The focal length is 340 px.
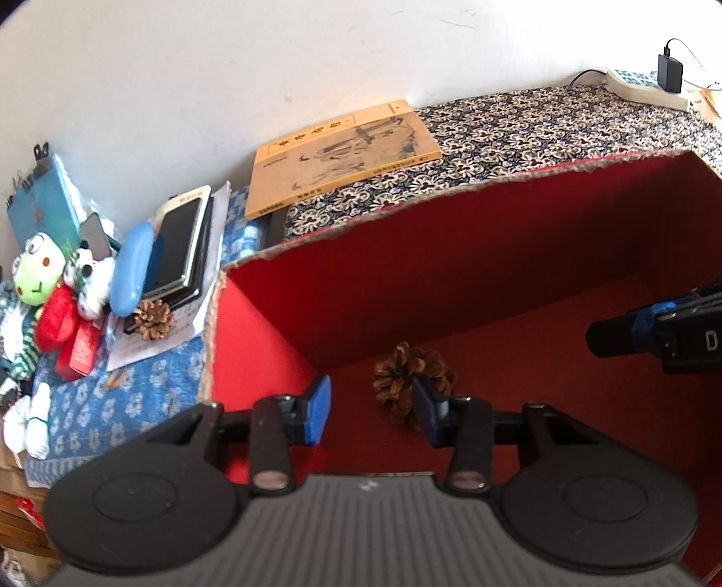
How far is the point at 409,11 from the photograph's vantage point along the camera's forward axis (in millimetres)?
338

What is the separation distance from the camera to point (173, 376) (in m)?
0.302

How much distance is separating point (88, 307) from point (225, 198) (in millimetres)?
262

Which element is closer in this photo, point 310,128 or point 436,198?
point 436,198

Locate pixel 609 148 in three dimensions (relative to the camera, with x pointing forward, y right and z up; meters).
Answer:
(0.302, 0.288, 0.184)

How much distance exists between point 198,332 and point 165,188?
1.133 ft

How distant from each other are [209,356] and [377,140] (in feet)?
1.200

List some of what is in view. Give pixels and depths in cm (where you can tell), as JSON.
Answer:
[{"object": "brown pine cone", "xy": [400, 373]}, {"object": "power strip", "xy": [645, 88]}, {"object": "open red box", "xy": [361, 280], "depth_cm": 16.0}, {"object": "yellow book", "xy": [343, 154], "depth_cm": 39.9}, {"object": "blue case", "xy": [131, 271], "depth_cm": 34.9}]

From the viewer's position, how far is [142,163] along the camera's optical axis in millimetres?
441

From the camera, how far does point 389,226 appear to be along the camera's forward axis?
0.143m

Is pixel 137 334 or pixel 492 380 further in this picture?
pixel 137 334

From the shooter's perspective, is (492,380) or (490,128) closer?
(492,380)

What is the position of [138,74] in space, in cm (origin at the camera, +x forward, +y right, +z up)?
(32.6, -35.3, 34.0)

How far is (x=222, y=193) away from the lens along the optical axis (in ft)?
1.526

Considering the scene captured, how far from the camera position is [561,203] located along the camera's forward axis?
5.74 inches

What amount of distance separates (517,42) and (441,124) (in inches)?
8.40

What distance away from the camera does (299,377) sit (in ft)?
0.608

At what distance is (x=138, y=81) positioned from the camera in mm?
333
